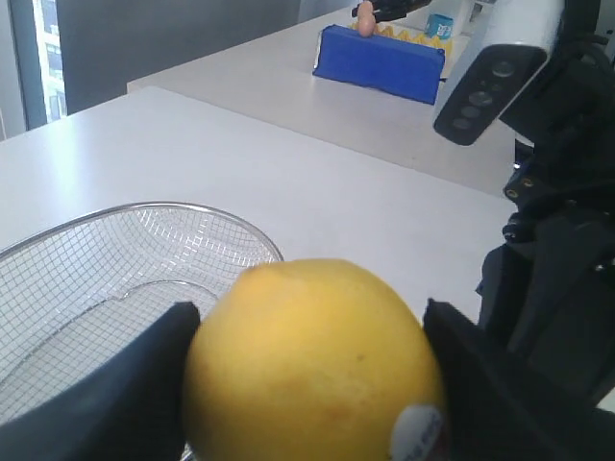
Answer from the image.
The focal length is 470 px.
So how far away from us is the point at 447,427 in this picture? 3.7 in.
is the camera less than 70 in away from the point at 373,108 Yep.
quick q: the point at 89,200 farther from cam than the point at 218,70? Nope.
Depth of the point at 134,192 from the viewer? 21.8 in.
